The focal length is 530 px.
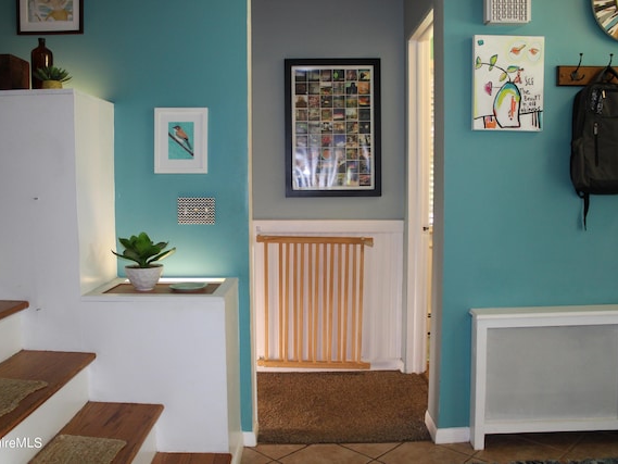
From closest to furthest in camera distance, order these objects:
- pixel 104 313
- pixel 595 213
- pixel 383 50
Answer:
pixel 104 313 → pixel 595 213 → pixel 383 50

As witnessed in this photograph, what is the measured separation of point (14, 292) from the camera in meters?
2.15

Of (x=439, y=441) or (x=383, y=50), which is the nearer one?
(x=439, y=441)

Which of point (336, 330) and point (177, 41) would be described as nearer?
point (177, 41)

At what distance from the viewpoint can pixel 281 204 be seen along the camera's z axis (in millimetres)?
3460

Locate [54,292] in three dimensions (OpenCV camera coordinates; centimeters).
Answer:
(-102, 24, 213)

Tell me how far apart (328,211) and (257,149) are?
0.61 metres

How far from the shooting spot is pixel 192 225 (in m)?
2.45

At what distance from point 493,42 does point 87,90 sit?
185 cm

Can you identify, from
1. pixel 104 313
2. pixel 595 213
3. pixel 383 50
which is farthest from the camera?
pixel 383 50

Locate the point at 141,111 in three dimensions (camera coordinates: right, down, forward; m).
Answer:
(-0.76, -0.55, 2.43)

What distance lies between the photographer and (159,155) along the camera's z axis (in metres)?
2.42

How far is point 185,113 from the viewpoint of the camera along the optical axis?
2.41 m

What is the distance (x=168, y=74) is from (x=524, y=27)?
1.62m

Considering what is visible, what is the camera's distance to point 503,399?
2.44 m

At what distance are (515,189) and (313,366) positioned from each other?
1.71 meters

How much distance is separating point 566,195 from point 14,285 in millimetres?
2441

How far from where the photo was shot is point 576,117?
2.42 metres

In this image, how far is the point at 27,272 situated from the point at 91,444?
765mm

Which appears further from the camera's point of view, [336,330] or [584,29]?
[336,330]

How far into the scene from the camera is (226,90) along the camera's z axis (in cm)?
241

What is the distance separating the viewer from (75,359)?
2.07 metres

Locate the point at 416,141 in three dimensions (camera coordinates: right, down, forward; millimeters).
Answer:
(657, -551, 3268)
